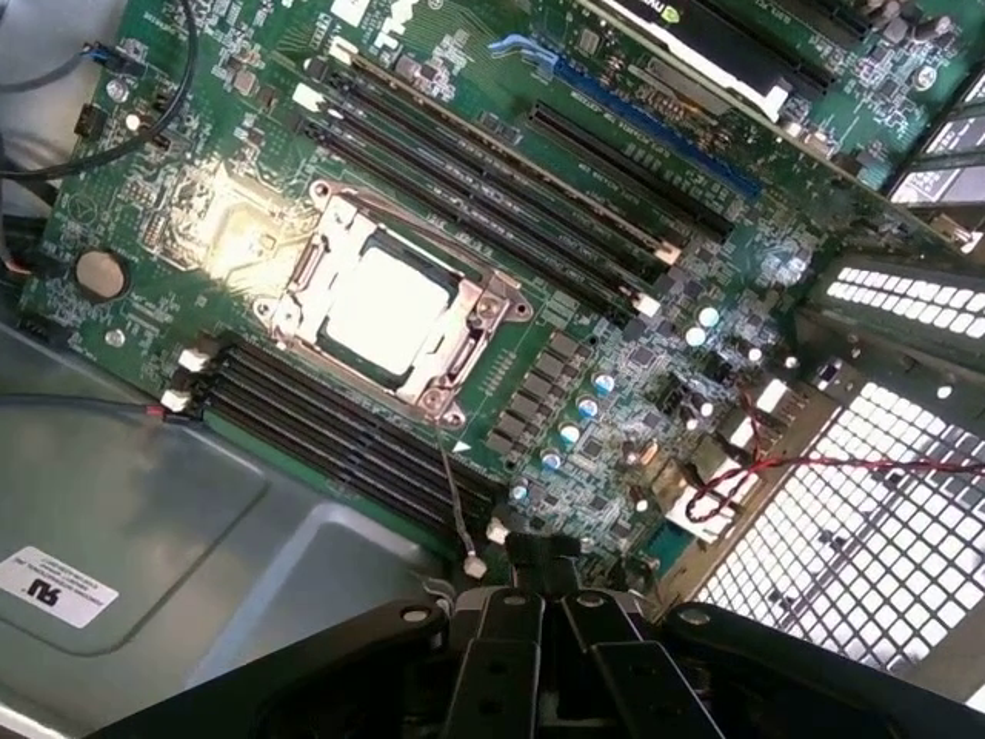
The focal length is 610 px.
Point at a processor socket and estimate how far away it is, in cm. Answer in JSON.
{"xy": [374, 307], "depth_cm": 24.8}
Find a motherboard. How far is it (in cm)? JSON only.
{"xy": [497, 247], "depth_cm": 24.2}
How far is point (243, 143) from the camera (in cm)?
24.1
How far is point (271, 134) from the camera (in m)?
0.240
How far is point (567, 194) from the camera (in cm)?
22.6
